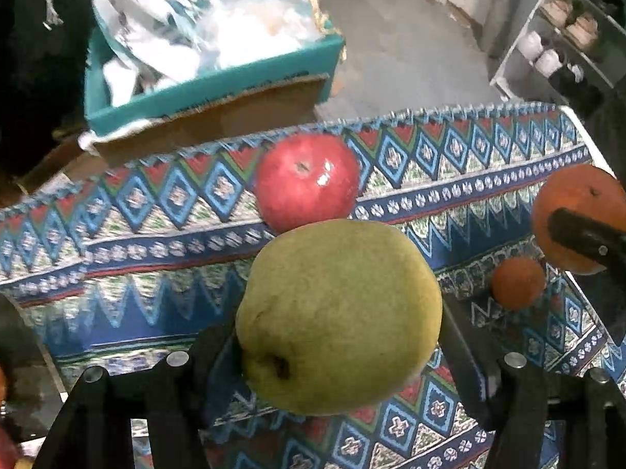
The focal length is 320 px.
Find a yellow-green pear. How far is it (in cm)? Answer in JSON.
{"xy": [337, 304], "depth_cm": 7.9}
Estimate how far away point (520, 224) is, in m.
0.290
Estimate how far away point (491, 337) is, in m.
0.082
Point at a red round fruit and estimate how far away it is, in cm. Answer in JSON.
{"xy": [308, 180], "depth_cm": 18.8}
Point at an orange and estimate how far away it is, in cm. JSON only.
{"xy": [586, 196], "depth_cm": 13.1}
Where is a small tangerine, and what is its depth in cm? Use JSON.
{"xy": [516, 284], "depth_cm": 22.3}
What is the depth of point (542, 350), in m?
0.228
